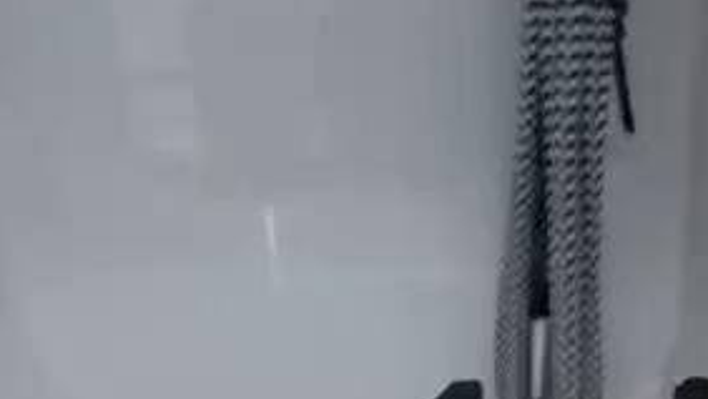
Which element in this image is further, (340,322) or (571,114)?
(340,322)

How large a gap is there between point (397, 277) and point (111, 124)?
0.06 meters

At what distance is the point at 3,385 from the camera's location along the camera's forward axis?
179 mm

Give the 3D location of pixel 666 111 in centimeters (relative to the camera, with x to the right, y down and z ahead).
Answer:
(5.5, -1.6, 13.7)

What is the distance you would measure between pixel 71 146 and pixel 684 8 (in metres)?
0.11

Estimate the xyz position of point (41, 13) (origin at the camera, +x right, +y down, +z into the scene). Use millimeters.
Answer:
(-50, -30, 148)

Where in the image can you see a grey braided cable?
(566, 141)

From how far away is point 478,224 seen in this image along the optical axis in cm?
15.1

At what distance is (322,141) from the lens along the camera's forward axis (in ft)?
0.49

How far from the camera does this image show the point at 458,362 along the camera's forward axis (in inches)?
6.38

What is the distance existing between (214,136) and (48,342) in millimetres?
58

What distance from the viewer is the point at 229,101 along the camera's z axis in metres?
0.15

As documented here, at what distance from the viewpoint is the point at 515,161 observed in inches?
5.29

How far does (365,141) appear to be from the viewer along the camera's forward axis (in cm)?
14.7

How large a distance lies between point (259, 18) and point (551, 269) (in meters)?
0.06

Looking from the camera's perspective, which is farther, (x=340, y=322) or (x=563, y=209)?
(x=340, y=322)

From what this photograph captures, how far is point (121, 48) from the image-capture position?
0.15 m
